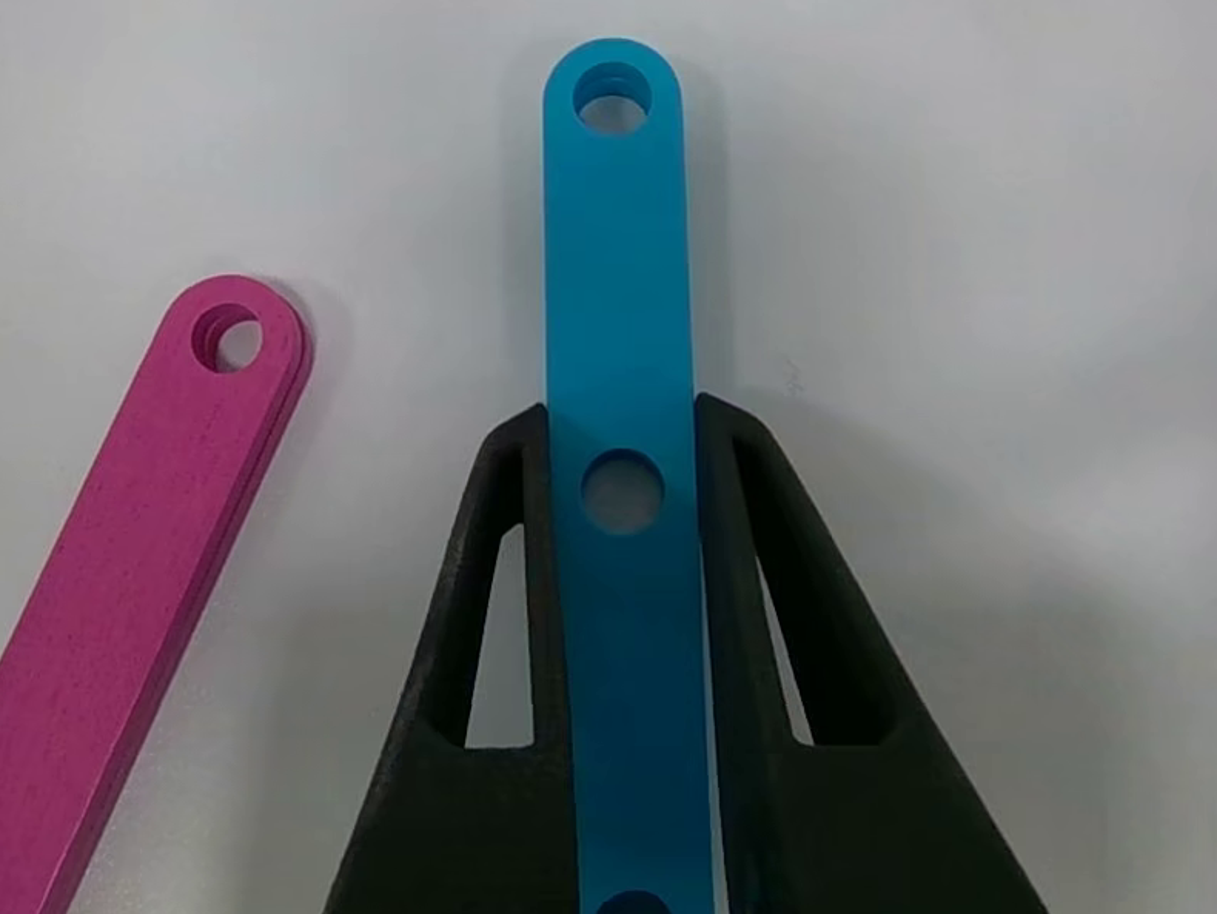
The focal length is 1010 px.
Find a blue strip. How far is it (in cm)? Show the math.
Position in the image: (623, 423)
Endpoints: (603, 41), (648, 890)
Span in pixels = √((648 - 603)² + (890 - 41)²) = 850 px
Real span ≈ 10.4 cm
Depth = focal length × real span / span in pixels = 1010 × 10.4 / 850 = 12.4 cm
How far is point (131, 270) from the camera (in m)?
0.133
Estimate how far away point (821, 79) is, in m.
0.134
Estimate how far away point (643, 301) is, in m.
0.123
